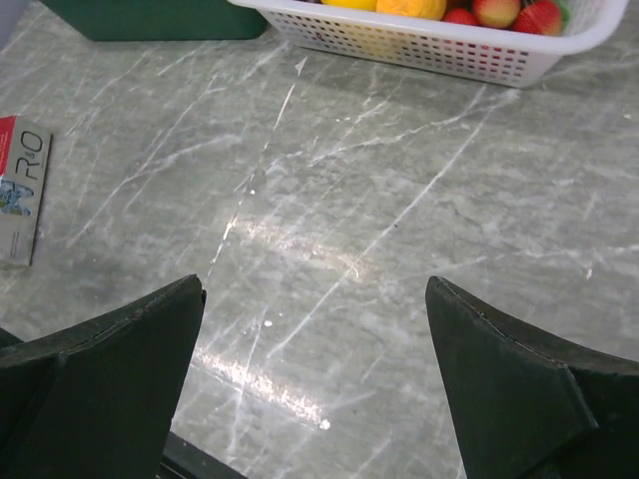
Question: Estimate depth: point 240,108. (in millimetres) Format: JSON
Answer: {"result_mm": 463}

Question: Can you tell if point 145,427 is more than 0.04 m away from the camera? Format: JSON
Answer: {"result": true}

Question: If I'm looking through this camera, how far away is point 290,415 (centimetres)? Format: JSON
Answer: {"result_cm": 36.0}

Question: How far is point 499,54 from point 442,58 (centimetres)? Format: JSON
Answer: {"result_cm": 5.9}

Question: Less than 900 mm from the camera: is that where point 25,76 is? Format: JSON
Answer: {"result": true}

